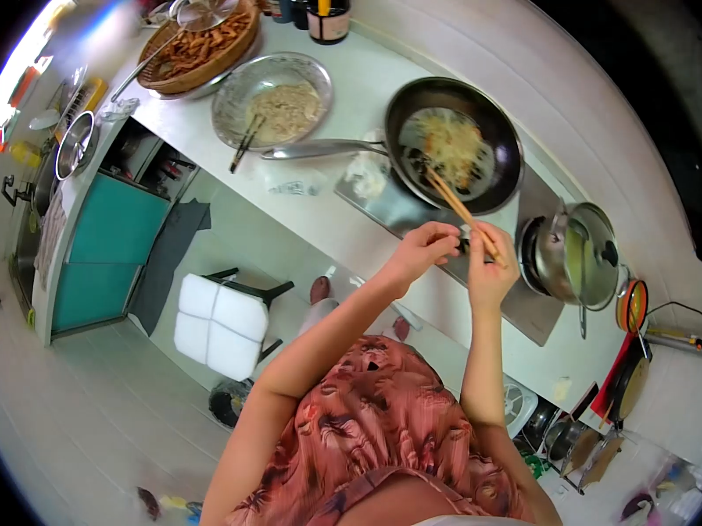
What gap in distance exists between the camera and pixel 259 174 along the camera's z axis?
567 millimetres

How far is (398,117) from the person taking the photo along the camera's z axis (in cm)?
48.3

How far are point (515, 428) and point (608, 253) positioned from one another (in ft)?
4.133

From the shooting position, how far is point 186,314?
0.804 metres

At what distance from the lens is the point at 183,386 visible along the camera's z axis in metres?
1.257

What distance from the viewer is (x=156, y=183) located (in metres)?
1.134

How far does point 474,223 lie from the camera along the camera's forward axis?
0.335 metres

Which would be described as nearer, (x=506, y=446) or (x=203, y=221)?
(x=506, y=446)

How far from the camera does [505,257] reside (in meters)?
0.298

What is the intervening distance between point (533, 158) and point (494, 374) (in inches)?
25.12

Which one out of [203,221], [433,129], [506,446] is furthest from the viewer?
[203,221]

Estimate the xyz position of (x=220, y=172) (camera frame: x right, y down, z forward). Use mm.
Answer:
(-319, -219, 574)

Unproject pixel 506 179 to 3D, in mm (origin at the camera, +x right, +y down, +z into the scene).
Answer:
(340, -187, 504)

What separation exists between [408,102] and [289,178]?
310 mm

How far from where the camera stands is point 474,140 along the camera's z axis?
52.2 cm

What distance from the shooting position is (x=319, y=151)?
0.450 metres

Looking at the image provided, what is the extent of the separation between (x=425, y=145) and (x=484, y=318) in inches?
14.83

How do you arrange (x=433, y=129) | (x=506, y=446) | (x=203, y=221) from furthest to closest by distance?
(x=203, y=221)
(x=433, y=129)
(x=506, y=446)

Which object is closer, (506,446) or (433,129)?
(506,446)

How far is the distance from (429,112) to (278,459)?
2.171 feet

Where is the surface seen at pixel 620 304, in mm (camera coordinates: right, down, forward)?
(993, 153, 607)

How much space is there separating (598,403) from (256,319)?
4.710ft

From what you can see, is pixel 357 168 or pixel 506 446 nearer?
pixel 506 446
